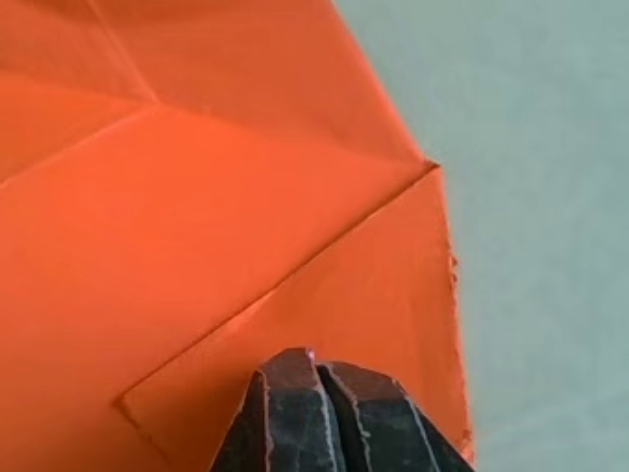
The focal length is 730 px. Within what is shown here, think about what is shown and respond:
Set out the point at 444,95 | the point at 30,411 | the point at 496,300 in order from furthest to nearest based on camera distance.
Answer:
the point at 444,95
the point at 496,300
the point at 30,411

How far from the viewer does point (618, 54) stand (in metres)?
0.16

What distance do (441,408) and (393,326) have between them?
0.048 ft

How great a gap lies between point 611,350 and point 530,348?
0.01 meters

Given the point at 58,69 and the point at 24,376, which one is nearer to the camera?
the point at 24,376

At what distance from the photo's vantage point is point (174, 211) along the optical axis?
4.83 inches

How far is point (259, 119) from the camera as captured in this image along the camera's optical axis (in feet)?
0.45

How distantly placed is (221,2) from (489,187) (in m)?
0.07

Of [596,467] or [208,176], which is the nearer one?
[596,467]

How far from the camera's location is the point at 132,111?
0.14 meters

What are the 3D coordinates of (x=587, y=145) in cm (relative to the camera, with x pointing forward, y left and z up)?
(14.6, -5.3, 1.7)

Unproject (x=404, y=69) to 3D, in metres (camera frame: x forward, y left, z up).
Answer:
(0.151, -0.018, 0.034)

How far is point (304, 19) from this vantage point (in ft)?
0.51

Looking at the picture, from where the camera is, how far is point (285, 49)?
15.0 centimetres

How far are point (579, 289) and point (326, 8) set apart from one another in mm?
79

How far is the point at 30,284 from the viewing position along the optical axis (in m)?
0.11

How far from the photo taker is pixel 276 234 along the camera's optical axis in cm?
12.2

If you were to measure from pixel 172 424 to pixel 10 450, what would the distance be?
0.02 meters

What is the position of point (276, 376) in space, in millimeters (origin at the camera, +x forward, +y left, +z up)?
(88, 5, -17)

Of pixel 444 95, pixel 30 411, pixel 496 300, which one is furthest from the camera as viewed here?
pixel 444 95

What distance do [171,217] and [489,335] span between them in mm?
56

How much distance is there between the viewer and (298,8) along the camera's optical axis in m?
0.16

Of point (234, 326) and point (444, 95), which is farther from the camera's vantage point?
point (444, 95)
